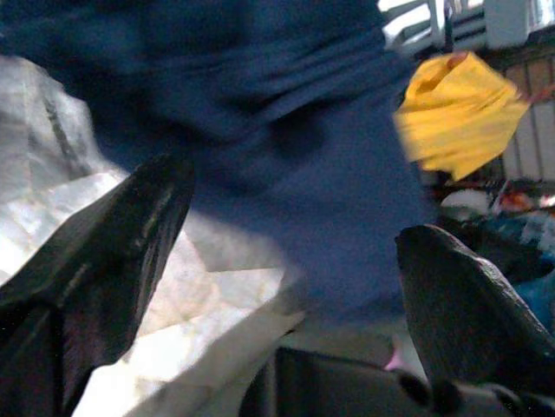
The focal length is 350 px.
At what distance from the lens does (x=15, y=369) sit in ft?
0.169

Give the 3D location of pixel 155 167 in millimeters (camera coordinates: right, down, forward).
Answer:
(-28, -9, 81)

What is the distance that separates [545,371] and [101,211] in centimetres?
8.1

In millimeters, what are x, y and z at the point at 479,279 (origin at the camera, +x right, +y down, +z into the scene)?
(42, 15, 72)

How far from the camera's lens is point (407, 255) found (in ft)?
0.323

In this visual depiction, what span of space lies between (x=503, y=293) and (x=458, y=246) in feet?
0.056

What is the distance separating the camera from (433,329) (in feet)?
0.271

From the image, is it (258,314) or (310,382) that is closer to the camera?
(310,382)

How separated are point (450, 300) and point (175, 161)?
0.072 metres

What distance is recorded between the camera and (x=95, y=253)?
0.058 m

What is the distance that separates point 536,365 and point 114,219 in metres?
0.077

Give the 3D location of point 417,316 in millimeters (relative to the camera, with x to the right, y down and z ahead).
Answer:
(36, 29, 90)

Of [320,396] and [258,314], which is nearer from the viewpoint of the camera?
[320,396]

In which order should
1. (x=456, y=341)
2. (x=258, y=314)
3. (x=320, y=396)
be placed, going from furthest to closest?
(x=258, y=314), (x=456, y=341), (x=320, y=396)

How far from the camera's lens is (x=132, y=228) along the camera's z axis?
6.4cm

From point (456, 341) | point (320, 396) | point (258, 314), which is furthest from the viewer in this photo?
point (258, 314)

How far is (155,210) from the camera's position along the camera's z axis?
71 millimetres

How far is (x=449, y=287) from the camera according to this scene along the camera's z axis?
3.09 inches

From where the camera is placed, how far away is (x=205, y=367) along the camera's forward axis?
0.873 metres

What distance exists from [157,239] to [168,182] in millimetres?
15

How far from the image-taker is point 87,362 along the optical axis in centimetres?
6.1

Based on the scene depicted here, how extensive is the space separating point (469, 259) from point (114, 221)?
74 millimetres

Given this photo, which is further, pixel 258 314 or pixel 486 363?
pixel 258 314
